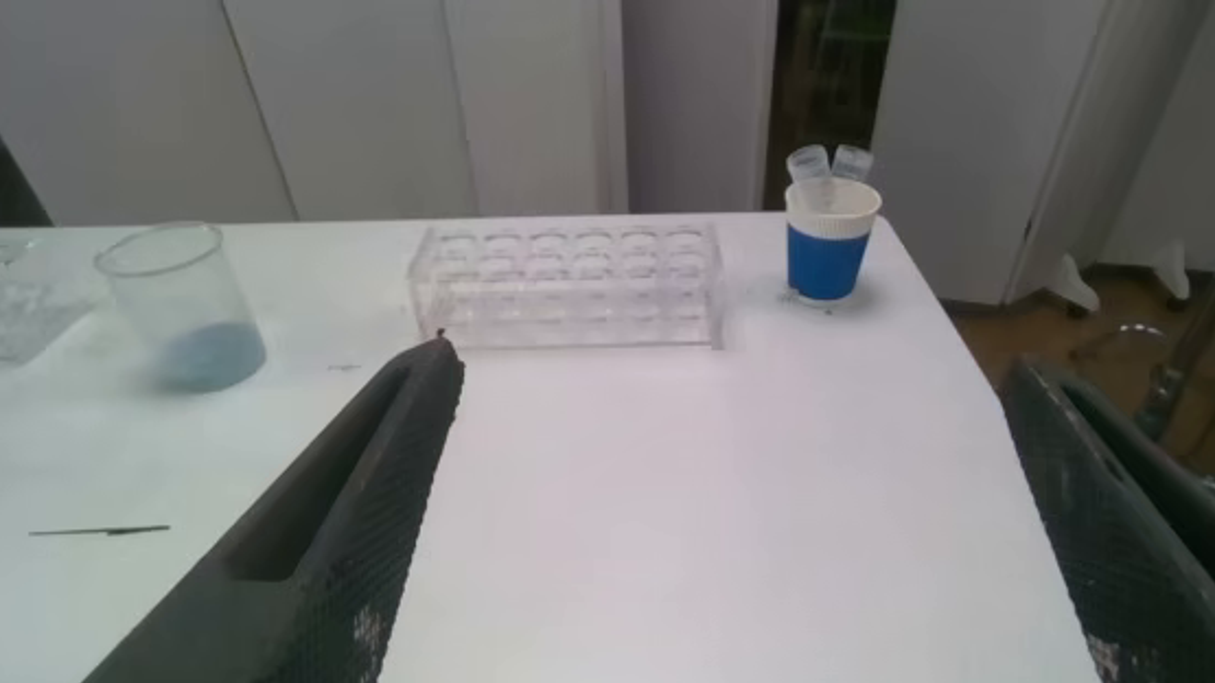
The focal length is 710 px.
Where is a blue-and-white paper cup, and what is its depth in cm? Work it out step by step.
Position in the image: (835, 204)
Edges: (834, 178), (834, 298)
Span in pixels = 298 - 178 = 120 px
Actual span ≈ 9.9 cm
Distance from the camera = focal length × actual span / span in pixels = 710 × 9.9 / 120 = 58.6 cm
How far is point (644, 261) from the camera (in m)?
0.542
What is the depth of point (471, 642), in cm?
37.4
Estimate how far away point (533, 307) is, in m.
0.545
